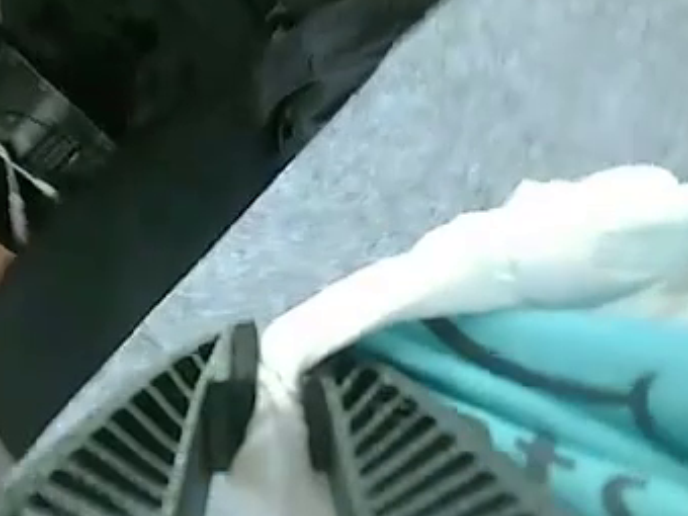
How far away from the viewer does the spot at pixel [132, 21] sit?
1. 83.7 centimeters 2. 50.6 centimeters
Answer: 1
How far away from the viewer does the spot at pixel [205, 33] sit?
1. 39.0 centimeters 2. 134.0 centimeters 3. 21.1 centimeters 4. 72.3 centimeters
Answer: 4
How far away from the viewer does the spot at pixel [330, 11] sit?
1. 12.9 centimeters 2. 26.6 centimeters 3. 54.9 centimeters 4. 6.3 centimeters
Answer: 3
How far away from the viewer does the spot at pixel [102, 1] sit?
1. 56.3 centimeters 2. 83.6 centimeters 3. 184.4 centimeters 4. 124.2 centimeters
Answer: 2
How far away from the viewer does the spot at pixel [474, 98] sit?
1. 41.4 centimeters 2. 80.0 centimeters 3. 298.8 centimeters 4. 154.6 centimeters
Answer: 1
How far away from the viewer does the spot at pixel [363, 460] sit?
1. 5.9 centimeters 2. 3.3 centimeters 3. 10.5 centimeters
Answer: 3
